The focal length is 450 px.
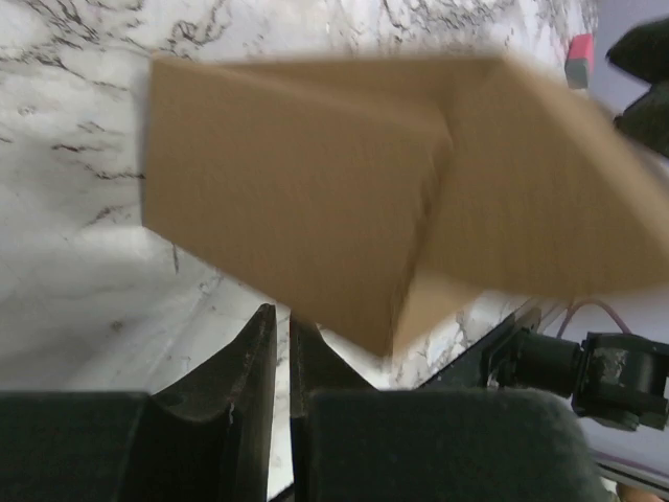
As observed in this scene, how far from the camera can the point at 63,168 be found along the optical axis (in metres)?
0.12

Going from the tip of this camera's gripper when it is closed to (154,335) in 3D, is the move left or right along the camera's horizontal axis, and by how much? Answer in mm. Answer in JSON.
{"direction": "left", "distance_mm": 45}

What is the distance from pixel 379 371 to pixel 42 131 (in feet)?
0.76

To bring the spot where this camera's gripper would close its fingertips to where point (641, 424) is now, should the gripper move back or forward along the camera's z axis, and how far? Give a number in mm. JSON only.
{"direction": "forward", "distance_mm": 280}

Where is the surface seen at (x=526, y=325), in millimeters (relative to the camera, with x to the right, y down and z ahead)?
(224, 88, 543)

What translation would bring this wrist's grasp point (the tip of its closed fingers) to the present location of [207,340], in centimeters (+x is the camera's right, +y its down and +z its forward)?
(-3.2, 1.4, 2.3)

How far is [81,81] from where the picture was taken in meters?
0.12

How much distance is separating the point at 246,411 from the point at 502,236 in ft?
0.18

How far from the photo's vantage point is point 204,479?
0.175 ft

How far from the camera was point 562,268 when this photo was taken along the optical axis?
8.0 cm

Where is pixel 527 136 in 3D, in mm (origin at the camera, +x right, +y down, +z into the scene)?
(33, -20, 81)

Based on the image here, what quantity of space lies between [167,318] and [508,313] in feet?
1.41

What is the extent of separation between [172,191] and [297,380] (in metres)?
0.08

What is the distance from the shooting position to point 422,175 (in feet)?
0.29

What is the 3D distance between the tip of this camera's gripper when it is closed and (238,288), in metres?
0.04

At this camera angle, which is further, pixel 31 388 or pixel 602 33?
pixel 602 33

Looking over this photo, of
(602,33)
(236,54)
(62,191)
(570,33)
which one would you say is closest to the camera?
(62,191)

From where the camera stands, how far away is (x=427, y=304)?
0.343 feet

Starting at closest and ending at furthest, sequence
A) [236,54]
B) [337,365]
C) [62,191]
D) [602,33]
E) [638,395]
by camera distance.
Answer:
[337,365] < [62,191] < [236,54] < [638,395] < [602,33]

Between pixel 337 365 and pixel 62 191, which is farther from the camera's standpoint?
pixel 62 191

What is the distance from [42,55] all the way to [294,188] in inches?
2.96

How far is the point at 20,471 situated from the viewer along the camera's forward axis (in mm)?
29

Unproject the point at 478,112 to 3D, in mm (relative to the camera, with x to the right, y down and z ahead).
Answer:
(26, -25, 84)

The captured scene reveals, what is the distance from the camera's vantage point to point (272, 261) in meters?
0.12

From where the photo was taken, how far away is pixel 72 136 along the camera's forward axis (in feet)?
0.40

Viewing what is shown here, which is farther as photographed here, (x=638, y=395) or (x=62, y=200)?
(x=638, y=395)
